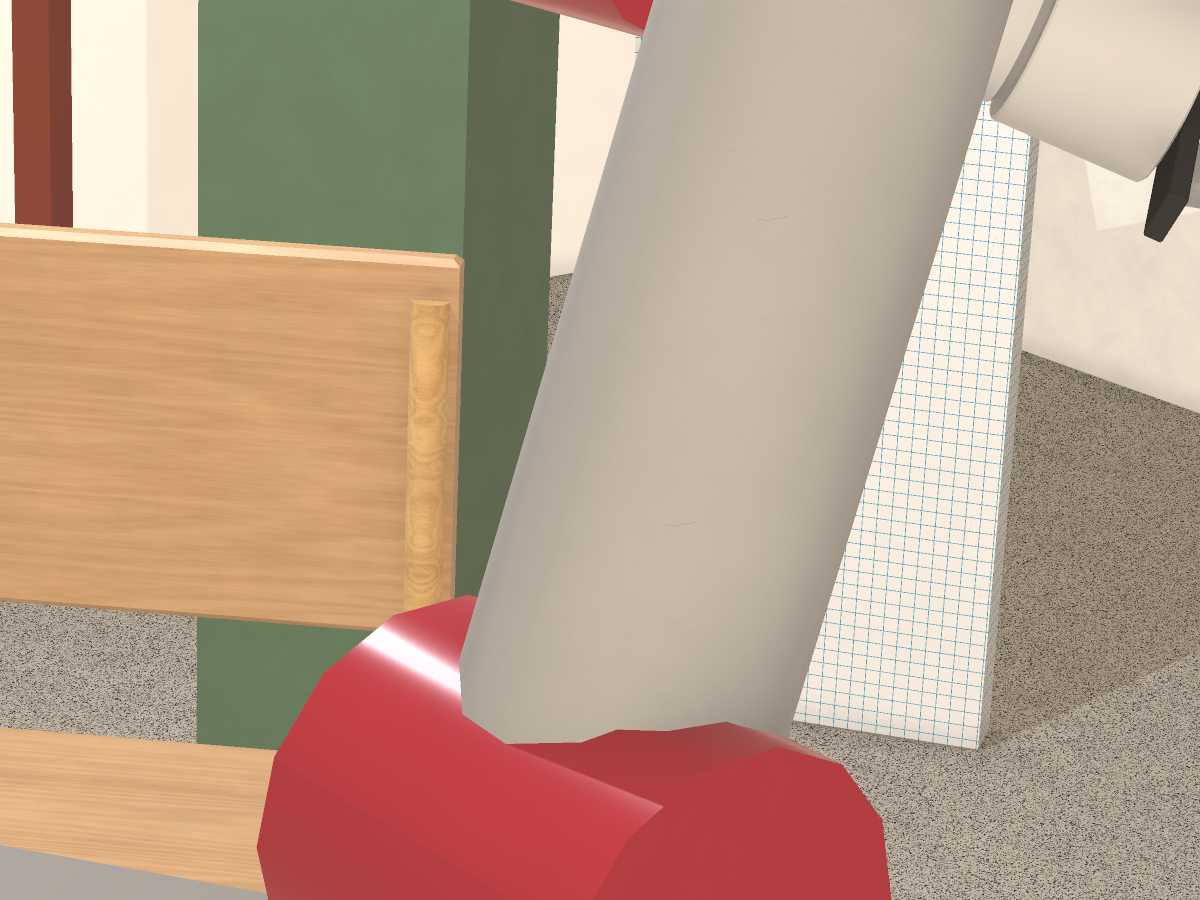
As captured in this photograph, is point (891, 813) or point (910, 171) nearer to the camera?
point (910, 171)

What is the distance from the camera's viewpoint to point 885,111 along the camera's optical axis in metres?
0.765

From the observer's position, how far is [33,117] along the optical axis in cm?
388.2

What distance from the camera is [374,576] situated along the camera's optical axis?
2390mm

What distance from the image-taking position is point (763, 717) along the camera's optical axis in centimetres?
79.3

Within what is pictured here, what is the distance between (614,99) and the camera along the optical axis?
17.533ft

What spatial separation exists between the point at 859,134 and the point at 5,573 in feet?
5.699

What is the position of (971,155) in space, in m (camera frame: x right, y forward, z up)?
(0.386, 3.440, 0.306)

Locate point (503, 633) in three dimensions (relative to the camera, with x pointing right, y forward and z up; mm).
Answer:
(-23, 793, -44)

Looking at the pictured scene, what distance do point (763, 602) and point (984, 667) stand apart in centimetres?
285.9

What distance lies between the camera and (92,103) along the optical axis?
473.0 centimetres

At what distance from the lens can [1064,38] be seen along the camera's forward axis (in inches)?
37.22

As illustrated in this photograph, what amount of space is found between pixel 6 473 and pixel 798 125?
1704 mm

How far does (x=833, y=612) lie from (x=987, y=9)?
9.458ft

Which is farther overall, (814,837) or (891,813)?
(891,813)

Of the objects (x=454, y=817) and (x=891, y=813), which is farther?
(x=891, y=813)

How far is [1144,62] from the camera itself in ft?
3.105

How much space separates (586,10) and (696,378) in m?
0.196

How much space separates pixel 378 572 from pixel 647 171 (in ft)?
5.335

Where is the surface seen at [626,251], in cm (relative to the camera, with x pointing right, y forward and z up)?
(0.6, 78.0, 4.7)

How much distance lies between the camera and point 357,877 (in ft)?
2.628
